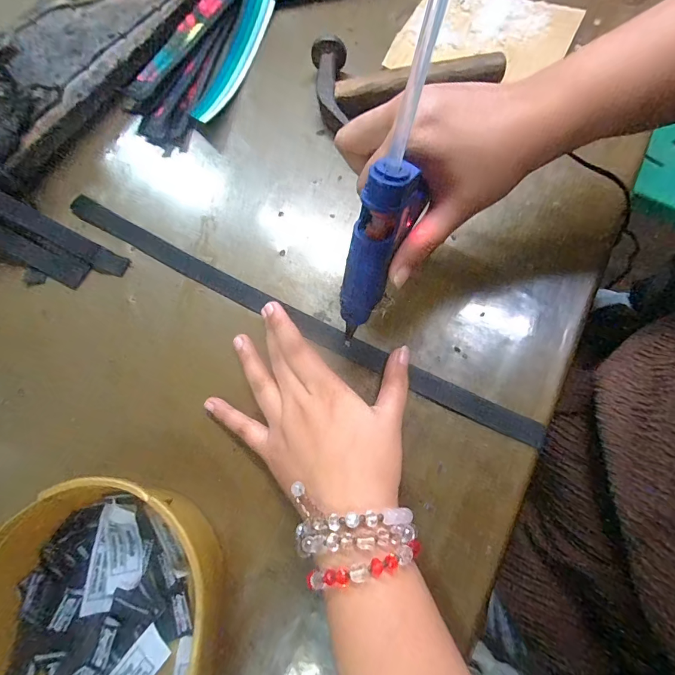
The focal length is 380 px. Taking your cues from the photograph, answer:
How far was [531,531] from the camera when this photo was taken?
32.1 cm

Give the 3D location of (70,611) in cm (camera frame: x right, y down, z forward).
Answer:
(-15.2, 15.6, 21.8)

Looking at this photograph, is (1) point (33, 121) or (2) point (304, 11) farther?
(2) point (304, 11)

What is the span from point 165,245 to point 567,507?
1.273 ft

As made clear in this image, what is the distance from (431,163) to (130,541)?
0.276 m

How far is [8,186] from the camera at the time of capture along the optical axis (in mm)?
318

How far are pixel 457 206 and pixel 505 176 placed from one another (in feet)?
0.109

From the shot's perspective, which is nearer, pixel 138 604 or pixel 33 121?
pixel 138 604

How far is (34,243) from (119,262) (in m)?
0.074

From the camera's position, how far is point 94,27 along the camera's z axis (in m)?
0.386

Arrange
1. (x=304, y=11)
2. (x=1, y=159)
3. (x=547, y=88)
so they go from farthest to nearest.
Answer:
(x=304, y=11) > (x=1, y=159) > (x=547, y=88)

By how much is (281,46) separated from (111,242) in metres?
0.274

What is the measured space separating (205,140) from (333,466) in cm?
32.5

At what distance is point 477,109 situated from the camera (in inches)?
7.90

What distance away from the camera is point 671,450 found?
22.5 cm

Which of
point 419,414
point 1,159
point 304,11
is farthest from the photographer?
point 304,11

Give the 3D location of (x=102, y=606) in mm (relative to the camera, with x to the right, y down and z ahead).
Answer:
(-136, 156, 222)

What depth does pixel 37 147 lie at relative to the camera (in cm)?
33.6

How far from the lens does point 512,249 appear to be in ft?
1.052

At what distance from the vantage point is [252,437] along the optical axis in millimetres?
254

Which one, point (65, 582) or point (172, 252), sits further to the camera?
point (172, 252)

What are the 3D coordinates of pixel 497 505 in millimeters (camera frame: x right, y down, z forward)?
(103, 108, 247)

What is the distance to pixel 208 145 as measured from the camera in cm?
36.3
